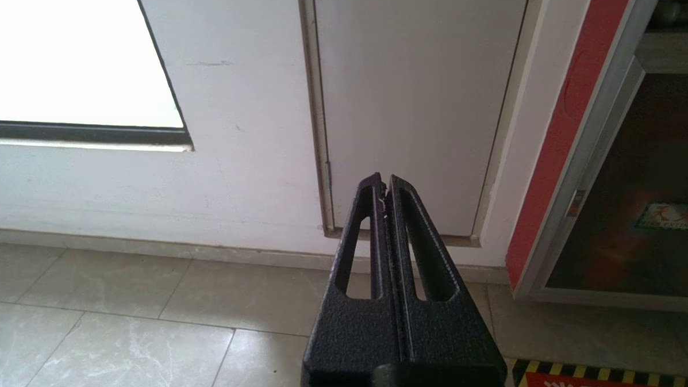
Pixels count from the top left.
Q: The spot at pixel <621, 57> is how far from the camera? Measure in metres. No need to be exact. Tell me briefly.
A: 0.7 metres or so.
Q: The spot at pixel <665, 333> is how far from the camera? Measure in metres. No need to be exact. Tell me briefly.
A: 1.2 metres or so.
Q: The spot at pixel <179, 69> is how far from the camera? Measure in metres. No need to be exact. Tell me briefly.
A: 1.1 metres or so.
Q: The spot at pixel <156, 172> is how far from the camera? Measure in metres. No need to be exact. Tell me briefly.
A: 1.3 metres or so.
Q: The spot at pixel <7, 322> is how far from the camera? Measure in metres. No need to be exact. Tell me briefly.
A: 1.4 metres or so.
